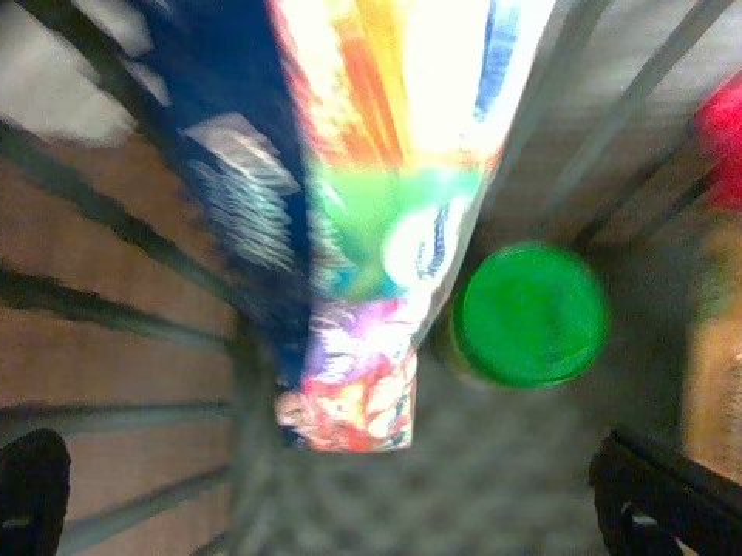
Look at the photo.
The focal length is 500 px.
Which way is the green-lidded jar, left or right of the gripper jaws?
Right
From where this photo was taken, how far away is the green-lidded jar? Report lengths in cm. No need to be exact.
23cm
